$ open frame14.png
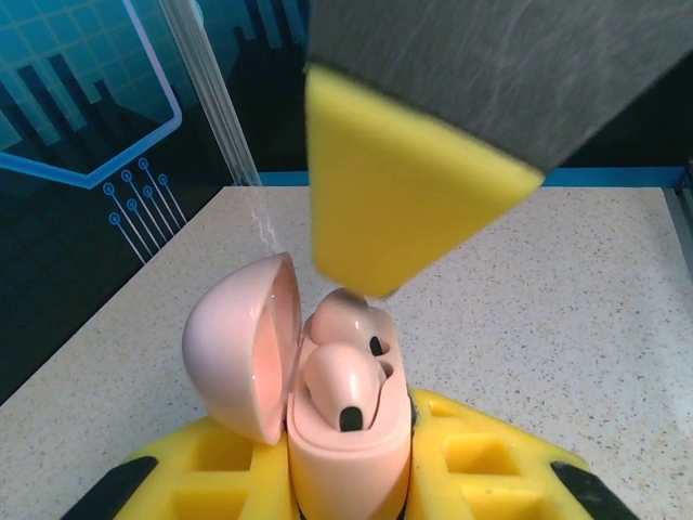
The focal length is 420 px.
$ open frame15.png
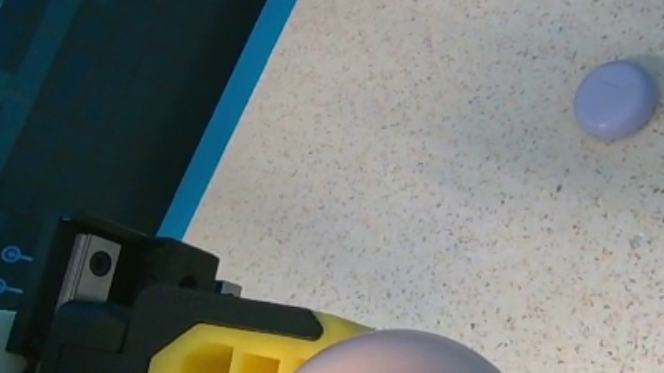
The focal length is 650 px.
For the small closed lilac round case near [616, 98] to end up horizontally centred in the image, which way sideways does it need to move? left
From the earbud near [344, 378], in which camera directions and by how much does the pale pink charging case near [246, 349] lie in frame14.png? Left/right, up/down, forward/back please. 1.4 cm to the left, then 0.5 cm up, then 0.5 cm back
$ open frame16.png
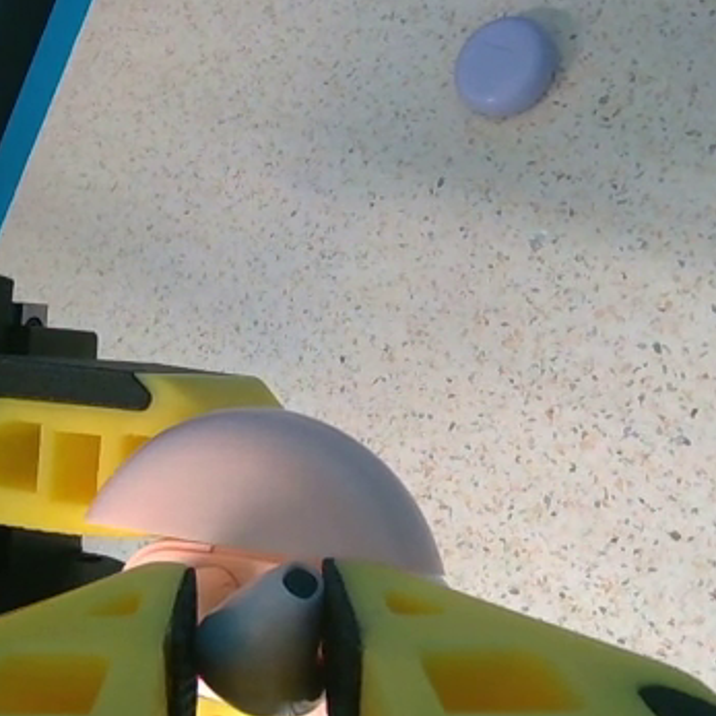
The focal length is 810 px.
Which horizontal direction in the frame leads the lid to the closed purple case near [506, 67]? right
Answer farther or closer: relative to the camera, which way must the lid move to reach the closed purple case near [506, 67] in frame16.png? farther
